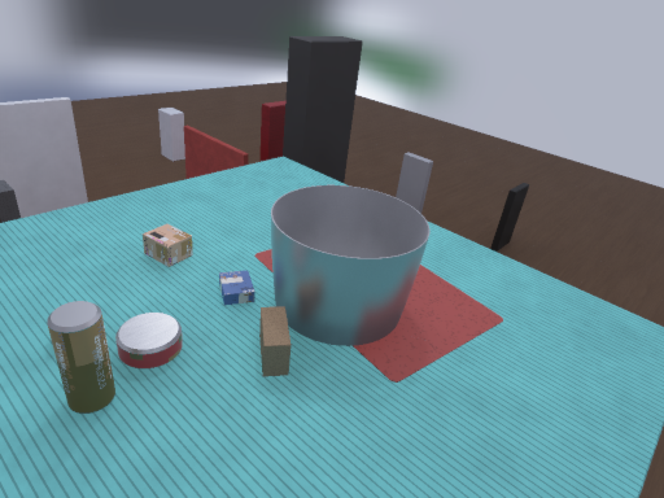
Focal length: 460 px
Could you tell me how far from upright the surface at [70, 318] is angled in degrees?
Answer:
90
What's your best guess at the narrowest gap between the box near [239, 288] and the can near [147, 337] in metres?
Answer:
0.096
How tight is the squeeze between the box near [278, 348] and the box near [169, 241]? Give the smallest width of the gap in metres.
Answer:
0.246
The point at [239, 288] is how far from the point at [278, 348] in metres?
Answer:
0.186
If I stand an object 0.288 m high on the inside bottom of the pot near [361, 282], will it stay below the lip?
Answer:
no
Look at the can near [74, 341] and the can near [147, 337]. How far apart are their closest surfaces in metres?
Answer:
0.033
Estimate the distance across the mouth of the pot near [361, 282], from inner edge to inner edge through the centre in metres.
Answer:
0.240
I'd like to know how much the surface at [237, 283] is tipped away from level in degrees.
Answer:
0
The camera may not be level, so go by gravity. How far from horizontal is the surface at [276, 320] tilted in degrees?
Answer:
0
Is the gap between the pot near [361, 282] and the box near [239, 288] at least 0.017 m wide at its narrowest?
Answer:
yes
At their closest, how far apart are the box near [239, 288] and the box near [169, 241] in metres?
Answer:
0.100
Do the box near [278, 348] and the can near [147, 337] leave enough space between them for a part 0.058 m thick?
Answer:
yes
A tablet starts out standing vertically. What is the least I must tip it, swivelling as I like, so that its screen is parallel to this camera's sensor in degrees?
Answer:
30
